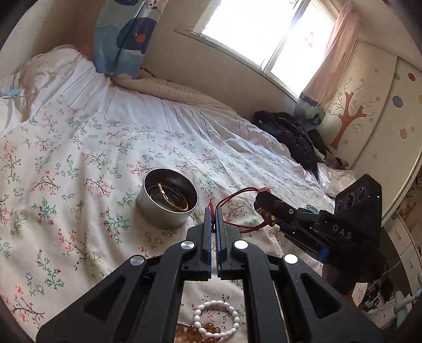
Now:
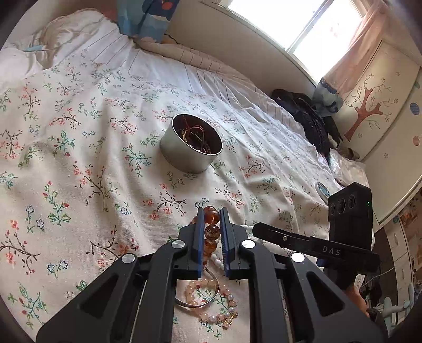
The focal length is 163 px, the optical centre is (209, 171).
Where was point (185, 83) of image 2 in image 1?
[162, 122]
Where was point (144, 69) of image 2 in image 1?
[120, 111]
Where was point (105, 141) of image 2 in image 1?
[84, 206]
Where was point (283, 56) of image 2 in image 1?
[260, 77]
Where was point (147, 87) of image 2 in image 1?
[122, 134]
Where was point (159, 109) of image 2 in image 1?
[134, 162]
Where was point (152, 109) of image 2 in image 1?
[127, 163]
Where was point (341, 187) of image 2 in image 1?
[333, 201]
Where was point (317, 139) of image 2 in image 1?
[303, 157]
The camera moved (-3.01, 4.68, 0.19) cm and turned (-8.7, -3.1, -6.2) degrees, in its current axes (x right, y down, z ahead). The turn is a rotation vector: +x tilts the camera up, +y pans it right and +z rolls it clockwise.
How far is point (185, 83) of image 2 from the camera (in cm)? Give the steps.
Same point in image 1: (162, 122)
Lens distortion: too large to triangulate
Estimated depth ≈ 53.8 cm
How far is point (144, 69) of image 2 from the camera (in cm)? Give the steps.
Same point in image 1: (120, 111)
Lens distortion: too large to triangulate
Estimated depth ≈ 46.5 cm
